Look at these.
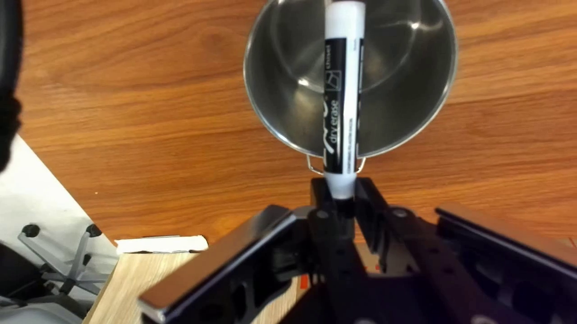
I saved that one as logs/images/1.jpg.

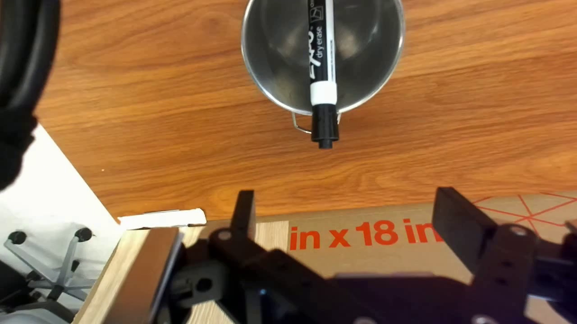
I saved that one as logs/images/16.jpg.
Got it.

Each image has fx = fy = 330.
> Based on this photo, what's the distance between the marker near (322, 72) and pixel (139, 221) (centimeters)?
32.2
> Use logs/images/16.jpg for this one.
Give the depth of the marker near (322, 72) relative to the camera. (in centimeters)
19.2
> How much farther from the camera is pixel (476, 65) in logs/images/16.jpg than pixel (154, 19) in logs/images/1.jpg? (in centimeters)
4.5
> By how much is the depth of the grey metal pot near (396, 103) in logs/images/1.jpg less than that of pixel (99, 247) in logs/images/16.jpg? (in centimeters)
147.3
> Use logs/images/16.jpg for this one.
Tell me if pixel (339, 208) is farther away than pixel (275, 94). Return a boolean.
True
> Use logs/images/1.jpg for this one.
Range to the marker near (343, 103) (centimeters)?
14.2
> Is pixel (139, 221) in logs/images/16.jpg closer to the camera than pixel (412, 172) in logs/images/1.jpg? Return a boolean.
False
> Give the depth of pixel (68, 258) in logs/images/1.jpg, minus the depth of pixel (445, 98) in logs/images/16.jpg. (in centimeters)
153.6
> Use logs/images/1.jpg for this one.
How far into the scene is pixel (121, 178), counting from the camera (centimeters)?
30.8
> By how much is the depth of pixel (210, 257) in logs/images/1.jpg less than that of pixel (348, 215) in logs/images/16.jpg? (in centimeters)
26.1
